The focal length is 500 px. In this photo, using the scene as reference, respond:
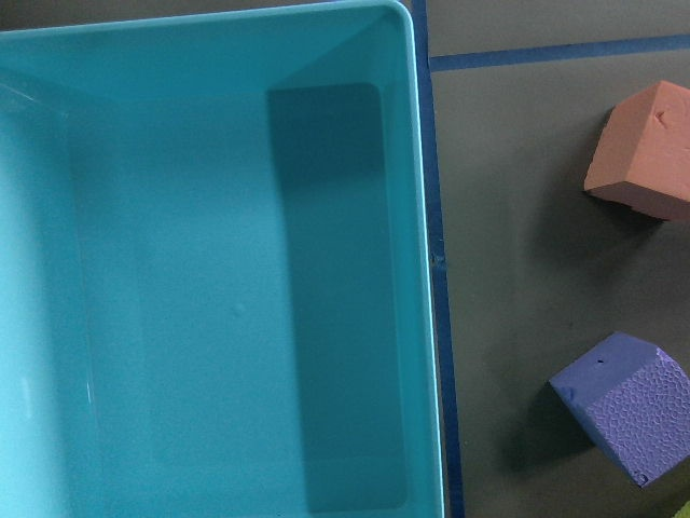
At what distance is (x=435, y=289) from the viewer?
352 millimetres

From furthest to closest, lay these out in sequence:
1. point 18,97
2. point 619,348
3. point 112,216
point 112,216 > point 619,348 > point 18,97

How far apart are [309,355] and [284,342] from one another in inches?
0.81

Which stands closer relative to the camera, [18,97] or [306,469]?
[18,97]

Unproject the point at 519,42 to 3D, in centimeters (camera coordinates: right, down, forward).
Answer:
(11.8, -14.9, 34.1)

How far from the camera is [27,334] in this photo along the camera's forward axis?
316mm

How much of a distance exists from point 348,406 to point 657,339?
221 millimetres

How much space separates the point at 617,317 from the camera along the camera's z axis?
1.148 feet

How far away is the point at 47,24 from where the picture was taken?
0.349 metres

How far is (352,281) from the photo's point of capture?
35.2 centimetres

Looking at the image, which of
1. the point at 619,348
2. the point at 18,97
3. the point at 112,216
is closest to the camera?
the point at 18,97

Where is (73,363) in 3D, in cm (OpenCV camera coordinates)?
(-18.9, 7.0, 34.9)

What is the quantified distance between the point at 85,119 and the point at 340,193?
18.4cm

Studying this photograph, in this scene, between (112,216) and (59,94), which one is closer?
(59,94)

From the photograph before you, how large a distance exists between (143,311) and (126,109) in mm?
141

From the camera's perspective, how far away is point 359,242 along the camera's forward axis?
0.350 meters

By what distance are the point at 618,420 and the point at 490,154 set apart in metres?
0.186

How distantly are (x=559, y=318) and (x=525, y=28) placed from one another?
0.201 m

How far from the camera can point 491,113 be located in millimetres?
344

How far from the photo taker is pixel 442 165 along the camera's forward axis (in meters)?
0.347

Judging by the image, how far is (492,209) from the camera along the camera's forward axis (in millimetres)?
348

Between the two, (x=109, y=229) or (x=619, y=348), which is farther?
(x=109, y=229)

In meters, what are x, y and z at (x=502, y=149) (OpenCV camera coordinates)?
(0.108, -0.077, 0.345)
